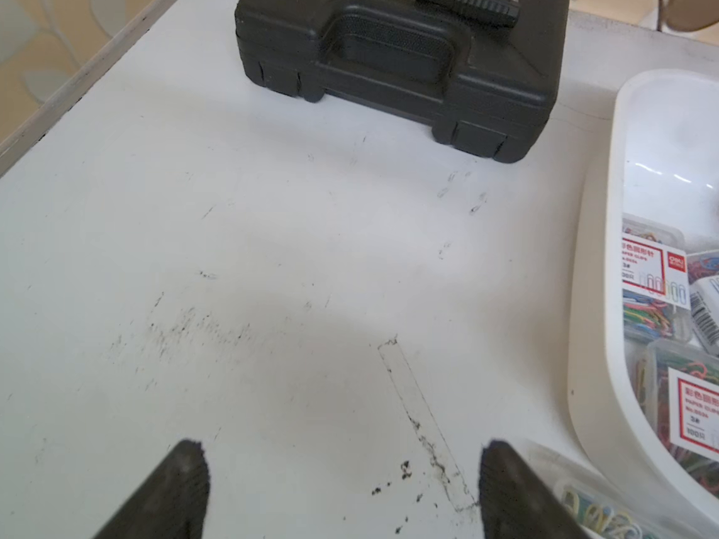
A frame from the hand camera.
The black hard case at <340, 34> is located 29 cm from the end effector's fingertips.
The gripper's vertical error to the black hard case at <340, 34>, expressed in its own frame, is 7 cm up.
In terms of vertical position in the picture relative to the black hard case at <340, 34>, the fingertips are further down.
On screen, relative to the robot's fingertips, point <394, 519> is lower.
